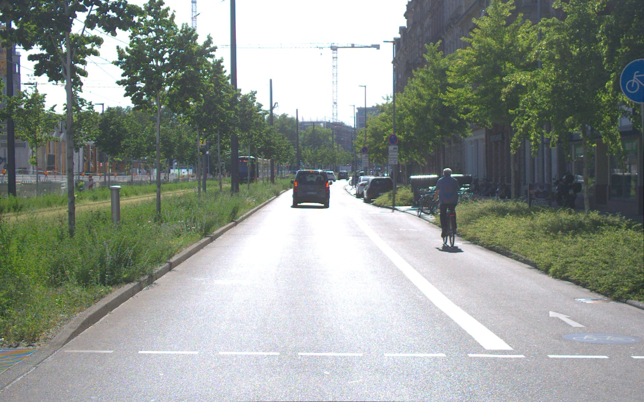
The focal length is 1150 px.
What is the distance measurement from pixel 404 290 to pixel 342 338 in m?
4.98

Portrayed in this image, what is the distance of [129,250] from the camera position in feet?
51.1

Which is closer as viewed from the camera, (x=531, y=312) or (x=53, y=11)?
(x=531, y=312)

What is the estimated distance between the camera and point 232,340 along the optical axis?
421 inches

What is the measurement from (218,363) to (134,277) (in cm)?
590

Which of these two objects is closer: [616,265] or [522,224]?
[616,265]

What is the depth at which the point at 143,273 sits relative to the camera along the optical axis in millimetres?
15098

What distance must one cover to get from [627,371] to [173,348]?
3.88 meters

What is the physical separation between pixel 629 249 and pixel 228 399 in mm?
10695

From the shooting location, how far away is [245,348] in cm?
1033

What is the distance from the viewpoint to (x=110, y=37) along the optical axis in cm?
1714

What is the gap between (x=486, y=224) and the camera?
95.0 ft

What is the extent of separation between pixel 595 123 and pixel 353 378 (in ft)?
61.3

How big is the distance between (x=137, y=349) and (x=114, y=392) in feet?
6.22

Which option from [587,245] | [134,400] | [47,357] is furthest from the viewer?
[587,245]

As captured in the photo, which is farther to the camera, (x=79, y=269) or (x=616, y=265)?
(x=616, y=265)

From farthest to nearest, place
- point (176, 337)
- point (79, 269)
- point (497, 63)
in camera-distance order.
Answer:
point (497, 63)
point (79, 269)
point (176, 337)

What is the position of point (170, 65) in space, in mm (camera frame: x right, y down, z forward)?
(-3485, -3055, 26758)

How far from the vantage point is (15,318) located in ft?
37.0

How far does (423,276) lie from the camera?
59.1ft

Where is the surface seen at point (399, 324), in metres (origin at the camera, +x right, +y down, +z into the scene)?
(0.84, 1.33, 12.02)

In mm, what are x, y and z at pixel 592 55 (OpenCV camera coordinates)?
(6210, -3213, 26154)

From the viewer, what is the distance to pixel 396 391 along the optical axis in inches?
321
